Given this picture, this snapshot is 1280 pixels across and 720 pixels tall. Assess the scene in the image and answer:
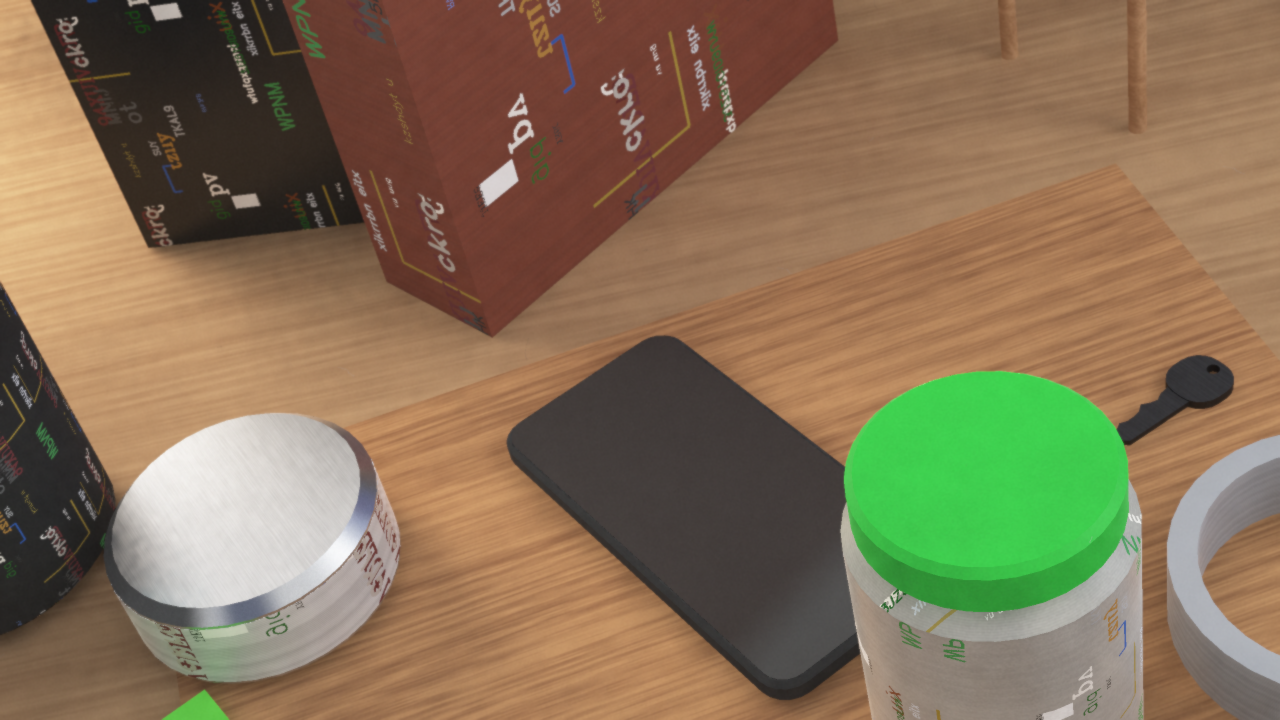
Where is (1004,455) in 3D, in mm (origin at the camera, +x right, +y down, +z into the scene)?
(82, 22, 438)

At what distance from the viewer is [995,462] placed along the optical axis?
43.7 centimetres

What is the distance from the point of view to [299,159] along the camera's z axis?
0.707 metres

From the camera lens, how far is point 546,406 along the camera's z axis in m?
0.627

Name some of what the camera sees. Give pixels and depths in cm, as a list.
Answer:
- can (253, 547): 56.8 cm
- phone (705, 507): 58.3 cm

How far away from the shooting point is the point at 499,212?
64.6 cm

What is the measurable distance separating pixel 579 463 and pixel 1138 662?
0.202 metres

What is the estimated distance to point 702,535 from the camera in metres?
0.575

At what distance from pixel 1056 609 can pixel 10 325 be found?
1.057 ft

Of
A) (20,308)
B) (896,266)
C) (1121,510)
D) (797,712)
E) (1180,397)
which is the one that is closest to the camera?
(1121,510)

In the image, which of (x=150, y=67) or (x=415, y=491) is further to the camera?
(x=150, y=67)

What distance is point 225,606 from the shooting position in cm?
55.4

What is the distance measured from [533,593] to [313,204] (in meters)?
0.210

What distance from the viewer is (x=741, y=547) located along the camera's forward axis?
56.9 centimetres

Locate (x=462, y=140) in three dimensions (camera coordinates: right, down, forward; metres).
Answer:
(-0.057, -0.070, 0.620)

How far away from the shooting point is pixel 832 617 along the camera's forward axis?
1.786 feet

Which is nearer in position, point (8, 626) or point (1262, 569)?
point (1262, 569)

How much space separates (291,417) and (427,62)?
0.118 m
